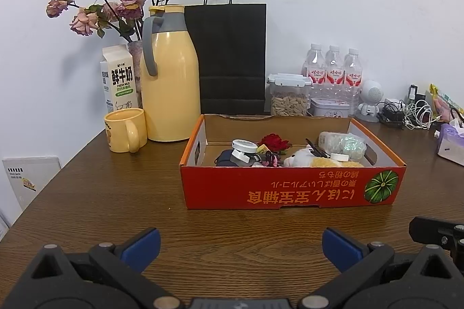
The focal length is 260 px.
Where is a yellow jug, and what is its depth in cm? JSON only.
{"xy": [170, 87], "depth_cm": 50.9}
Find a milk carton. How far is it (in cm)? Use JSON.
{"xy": [117, 69], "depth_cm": 54.9}
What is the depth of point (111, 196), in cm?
37.4
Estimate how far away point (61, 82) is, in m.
0.708
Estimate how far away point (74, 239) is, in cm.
28.2
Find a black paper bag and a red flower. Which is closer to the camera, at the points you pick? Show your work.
Black paper bag: at (227, 33), depth ≈ 58.7 cm
Red flower: at (272, 141), depth ≈ 48.7 cm
Compare the depths: 48.7 < 58.7
Closer: red flower
